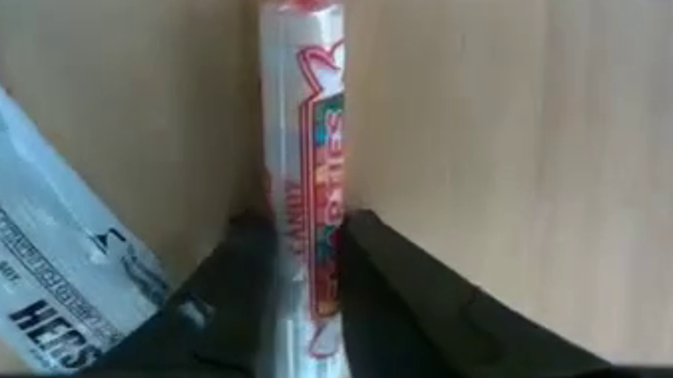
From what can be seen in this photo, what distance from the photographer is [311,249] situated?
0.300 feet

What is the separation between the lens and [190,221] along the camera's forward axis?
0.10 meters

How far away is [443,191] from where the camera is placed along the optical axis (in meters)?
0.10

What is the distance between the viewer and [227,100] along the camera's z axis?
93 mm

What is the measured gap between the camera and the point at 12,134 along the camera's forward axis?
81 mm

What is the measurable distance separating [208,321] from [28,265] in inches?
1.38

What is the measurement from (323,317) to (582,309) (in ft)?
0.16

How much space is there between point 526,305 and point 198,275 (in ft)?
0.20

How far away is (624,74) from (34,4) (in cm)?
8.6

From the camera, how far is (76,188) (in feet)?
0.28

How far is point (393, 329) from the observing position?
81mm

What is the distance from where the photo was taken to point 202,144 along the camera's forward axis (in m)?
0.10

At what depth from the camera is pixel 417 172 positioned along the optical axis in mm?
102

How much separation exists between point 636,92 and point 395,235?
43 mm

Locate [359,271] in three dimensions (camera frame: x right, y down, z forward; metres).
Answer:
(0.003, 0.011, 0.092)

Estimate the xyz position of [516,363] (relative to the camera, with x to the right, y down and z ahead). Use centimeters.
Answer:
(1.6, 1.6, 6.4)

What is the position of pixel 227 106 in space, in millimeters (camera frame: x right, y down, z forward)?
(-16, -12, 93)

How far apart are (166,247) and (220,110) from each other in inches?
0.94
